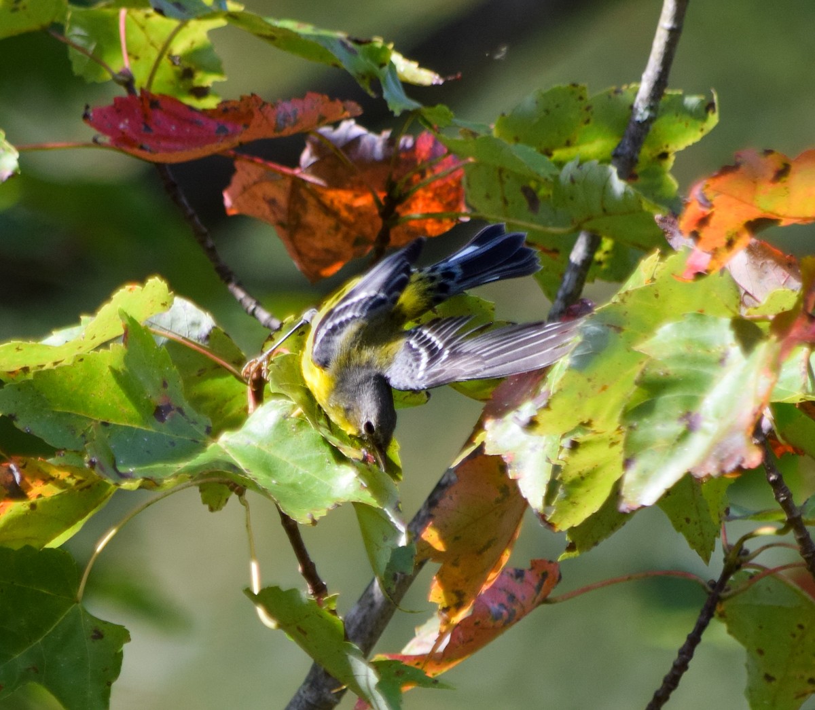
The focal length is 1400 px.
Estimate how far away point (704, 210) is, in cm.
34.5
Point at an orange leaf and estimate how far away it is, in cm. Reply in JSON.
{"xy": [206, 127], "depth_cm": 41.6}
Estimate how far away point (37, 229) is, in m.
0.67
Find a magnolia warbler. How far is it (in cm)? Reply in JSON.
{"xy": [428, 349], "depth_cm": 47.0}
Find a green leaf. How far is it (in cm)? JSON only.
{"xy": [604, 123], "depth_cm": 44.9}
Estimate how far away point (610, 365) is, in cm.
33.1
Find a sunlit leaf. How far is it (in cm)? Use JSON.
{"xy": [350, 195], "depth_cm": 47.4}
